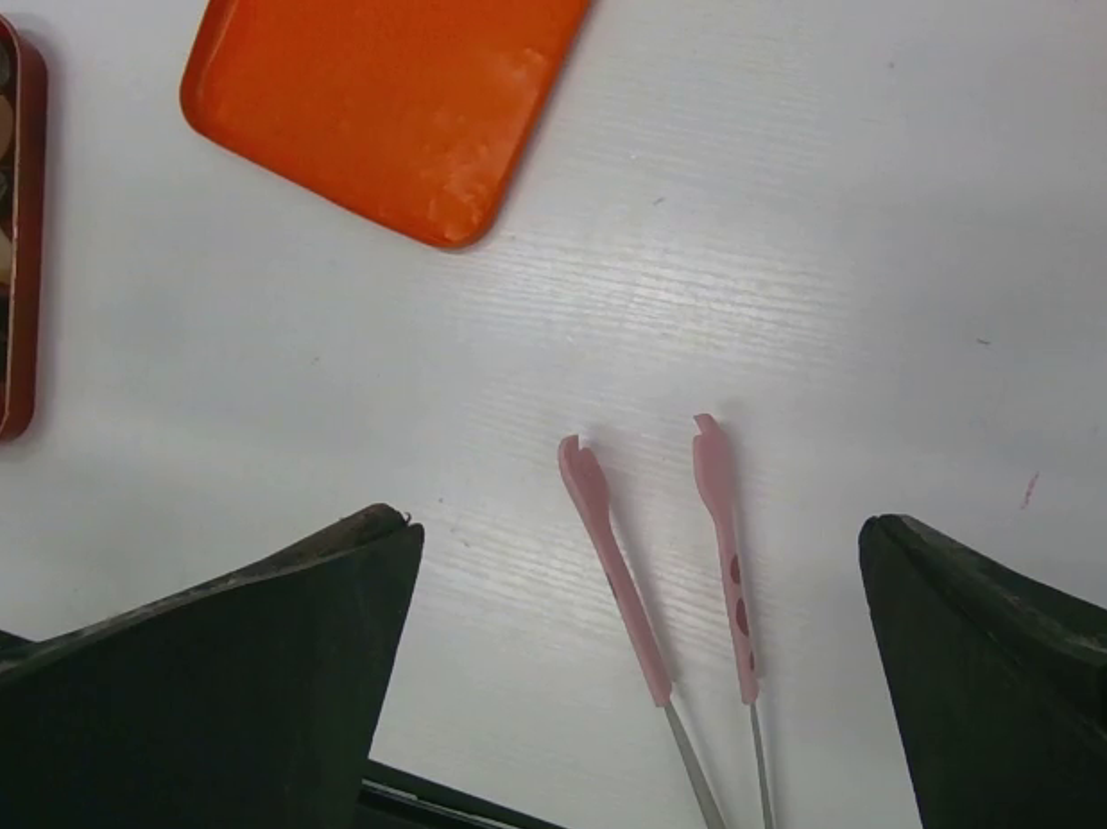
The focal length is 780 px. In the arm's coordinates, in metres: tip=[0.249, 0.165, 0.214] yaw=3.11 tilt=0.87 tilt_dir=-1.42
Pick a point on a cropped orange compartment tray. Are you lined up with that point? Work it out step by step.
Cropped orange compartment tray: at (378, 97)
Going straight down, the gripper lands at: (738, 456)
Gap right in the picture ≈ -0.179 m
Gap up in the picture ≈ 0.175 m
Picture right, in the arm's axes = (cos(yaw), sin(yaw)) = (cos(3.11), sin(3.11)) = (-1.000, 0.032)
Picture up, in the arm's axes = (-sin(yaw), cos(yaw)) = (-0.032, -1.000)
Move = gap right × picture right + gap up × picture up = -0.179 × (-1.000, 0.032) + 0.175 × (-0.032, -1.000) = (0.173, -0.181) m
New position = tip + move = (0.249, 0.165) + (0.173, -0.181) = (0.422, -0.016) m
Length of the move = √(0.173² + (-0.181)²) = 0.250 m
Lined up (within 0.02 m)? 0.250 ≥ 0.02, so no
